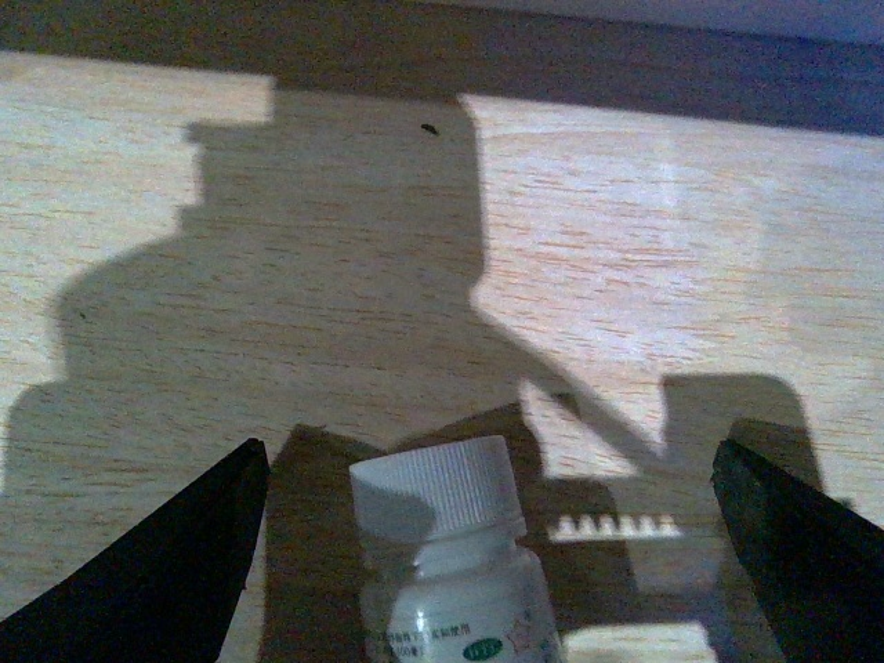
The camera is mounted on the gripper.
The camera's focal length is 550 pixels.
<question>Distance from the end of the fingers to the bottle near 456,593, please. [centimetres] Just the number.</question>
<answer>2.6</answer>
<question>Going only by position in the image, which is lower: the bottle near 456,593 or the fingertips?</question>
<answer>the bottle near 456,593</answer>
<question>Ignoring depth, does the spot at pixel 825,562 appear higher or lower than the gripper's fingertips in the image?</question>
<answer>lower</answer>
